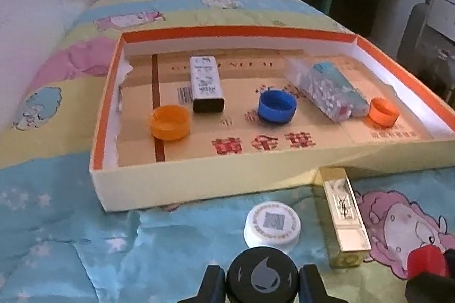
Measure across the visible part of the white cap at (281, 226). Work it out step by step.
Actual size ~ 2.9 cm
Edge pixels: (245, 221), (301, 229)
Size in the image = sqrt((301 - 245)**2 + (229 - 221)**2) = 57 px
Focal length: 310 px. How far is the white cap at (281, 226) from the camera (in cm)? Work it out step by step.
Depth = focal length * actual size / size in the image = 310 * 2.9 / 57 = 15.8 cm
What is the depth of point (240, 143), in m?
0.22
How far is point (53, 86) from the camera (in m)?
0.25
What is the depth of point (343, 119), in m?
0.26
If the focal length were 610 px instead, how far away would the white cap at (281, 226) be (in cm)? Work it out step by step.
Depth = focal length * actual size / size in the image = 610 * 2.9 / 57 = 31.0 cm
